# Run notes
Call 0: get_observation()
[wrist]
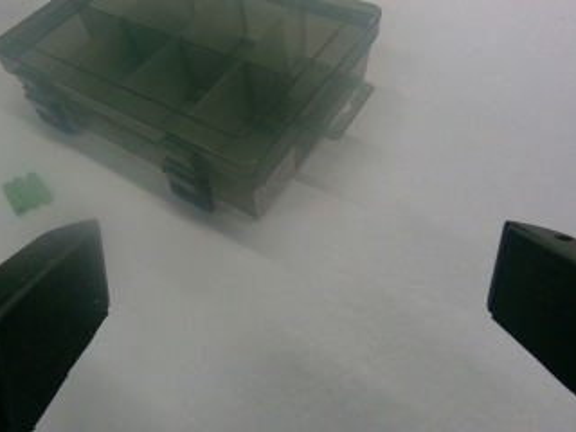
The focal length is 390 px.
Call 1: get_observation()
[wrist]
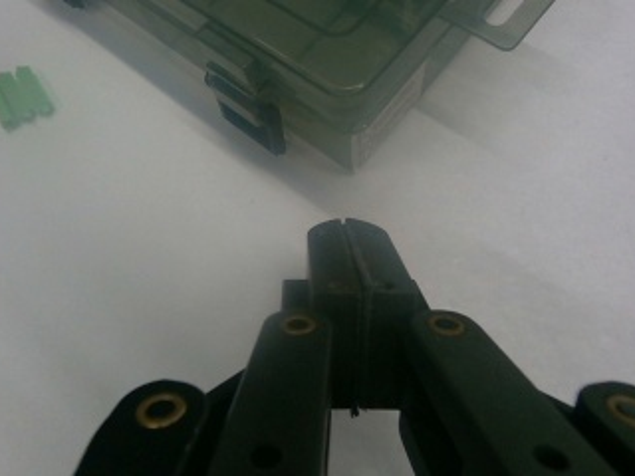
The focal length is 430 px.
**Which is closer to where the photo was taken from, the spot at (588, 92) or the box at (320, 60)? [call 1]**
box at (320, 60)

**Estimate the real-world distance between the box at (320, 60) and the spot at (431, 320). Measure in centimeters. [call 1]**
6.9

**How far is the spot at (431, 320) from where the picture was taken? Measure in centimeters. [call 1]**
7.7

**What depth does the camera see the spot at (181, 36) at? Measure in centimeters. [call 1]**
14.3

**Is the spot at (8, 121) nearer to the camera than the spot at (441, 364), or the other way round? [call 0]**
spot at (441, 364)

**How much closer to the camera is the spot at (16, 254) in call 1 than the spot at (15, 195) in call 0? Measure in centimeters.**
6.7

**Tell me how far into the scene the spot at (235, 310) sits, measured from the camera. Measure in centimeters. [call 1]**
14.0

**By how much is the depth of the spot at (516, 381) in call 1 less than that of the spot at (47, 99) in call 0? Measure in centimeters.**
16.1

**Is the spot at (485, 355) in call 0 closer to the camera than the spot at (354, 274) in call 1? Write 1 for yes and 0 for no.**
0

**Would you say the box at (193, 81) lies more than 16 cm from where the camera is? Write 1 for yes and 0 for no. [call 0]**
1

